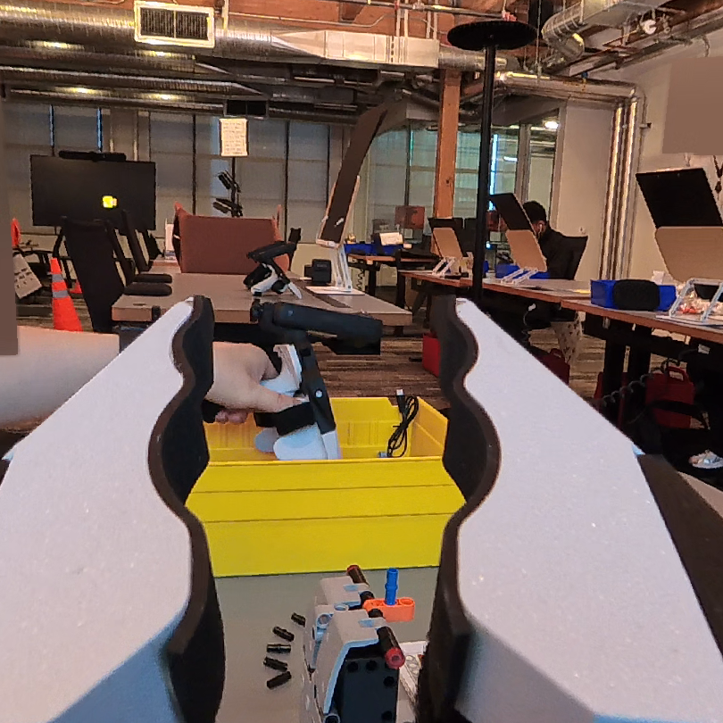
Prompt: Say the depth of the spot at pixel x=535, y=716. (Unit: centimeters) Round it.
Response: The depth is 7 cm.

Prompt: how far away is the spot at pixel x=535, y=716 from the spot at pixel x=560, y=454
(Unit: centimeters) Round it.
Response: Roughly 4 cm in a straight line.

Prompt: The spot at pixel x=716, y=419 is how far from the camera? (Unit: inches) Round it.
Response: Around 115 in.

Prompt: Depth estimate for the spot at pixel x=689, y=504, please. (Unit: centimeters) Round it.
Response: 9 cm.

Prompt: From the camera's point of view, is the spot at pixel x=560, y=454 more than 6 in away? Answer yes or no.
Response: no

